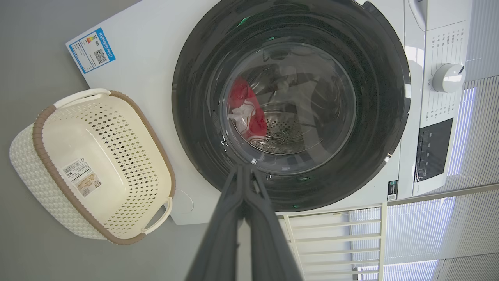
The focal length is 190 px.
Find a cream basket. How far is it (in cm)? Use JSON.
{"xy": [98, 168], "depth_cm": 42.6}
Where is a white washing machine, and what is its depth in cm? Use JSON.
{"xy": [148, 51], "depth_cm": 37.2}
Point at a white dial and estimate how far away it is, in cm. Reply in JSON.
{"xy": [448, 78], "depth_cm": 31.6}
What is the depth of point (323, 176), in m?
0.412
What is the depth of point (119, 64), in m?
0.392
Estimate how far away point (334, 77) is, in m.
0.363
